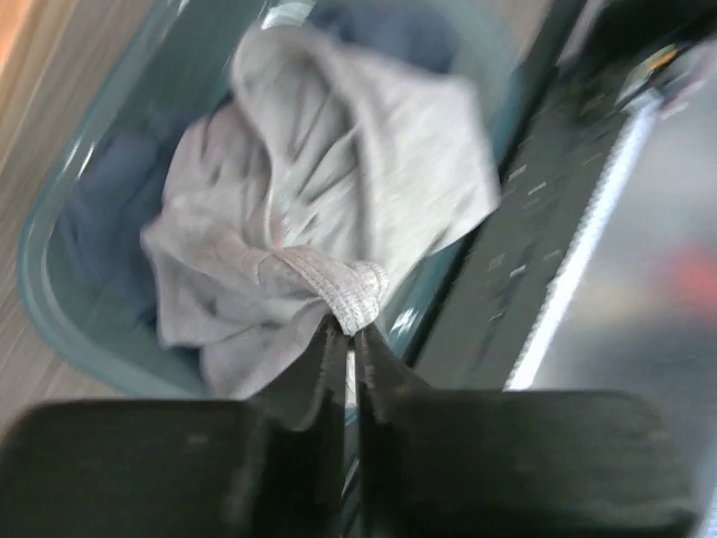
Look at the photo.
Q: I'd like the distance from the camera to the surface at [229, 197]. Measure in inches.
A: The surface at [229, 197] sits about 9.2 inches away.
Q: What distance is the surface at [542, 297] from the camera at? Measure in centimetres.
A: Somewhere near 45.1 centimetres.
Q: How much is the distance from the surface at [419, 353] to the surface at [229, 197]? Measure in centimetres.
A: ~25.4 centimetres
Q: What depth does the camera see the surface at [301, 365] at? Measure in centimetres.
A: The camera is 9.8 centimetres from the surface at [301, 365].
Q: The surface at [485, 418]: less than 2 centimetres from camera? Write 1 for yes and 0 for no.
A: 0
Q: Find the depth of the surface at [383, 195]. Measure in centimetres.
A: Roughly 25.5 centimetres.
